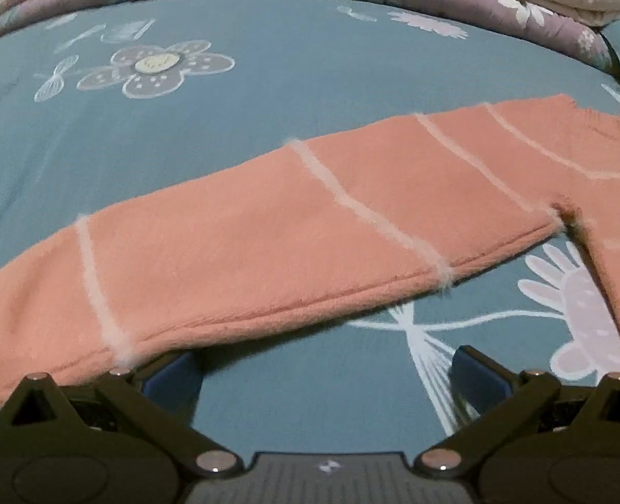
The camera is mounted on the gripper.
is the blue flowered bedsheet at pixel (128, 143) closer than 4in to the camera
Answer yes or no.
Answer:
no
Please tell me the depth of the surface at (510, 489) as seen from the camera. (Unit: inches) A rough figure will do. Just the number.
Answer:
2
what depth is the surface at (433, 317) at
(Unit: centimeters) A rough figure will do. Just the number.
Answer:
17
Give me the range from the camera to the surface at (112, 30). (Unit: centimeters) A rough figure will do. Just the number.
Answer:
47
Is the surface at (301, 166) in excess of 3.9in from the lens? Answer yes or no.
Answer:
yes
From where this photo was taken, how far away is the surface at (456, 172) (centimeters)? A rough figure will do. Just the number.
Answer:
24
